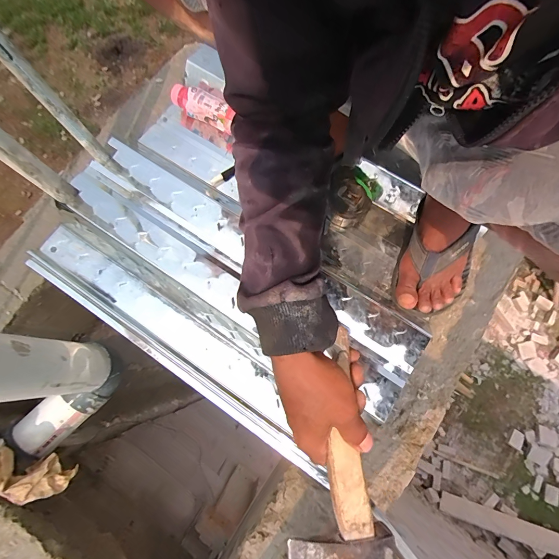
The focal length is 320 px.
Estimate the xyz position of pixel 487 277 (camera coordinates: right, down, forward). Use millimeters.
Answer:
(336, -3, 523)

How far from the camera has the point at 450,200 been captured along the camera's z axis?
26.4cm

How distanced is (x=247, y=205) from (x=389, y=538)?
32.9cm

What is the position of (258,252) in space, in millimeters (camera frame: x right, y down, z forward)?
(-19, -24, 285)

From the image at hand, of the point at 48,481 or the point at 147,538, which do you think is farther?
the point at 147,538

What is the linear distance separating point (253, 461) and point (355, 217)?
3.097ft

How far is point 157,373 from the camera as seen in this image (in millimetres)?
1260

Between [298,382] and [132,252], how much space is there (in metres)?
0.350

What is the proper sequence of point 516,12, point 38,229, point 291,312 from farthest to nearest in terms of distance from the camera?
point 38,229 → point 291,312 → point 516,12

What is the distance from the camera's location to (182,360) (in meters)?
0.500

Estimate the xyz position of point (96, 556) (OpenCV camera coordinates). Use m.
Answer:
(-0.270, 0.407, 0.478)

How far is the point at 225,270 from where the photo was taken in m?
0.490

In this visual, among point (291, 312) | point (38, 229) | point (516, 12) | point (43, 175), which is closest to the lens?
point (516, 12)

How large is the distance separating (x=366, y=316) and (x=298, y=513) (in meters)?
0.286

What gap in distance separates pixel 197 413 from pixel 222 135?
102.1 cm

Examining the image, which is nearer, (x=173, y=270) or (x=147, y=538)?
(x=173, y=270)

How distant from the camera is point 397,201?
541 mm

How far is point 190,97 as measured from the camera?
56.2 centimetres

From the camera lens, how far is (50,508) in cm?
49.5

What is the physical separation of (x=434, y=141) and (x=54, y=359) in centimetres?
48.8

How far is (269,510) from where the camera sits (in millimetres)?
450

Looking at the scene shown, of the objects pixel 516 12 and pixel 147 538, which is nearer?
pixel 516 12

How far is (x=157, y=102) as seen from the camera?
62.0 cm
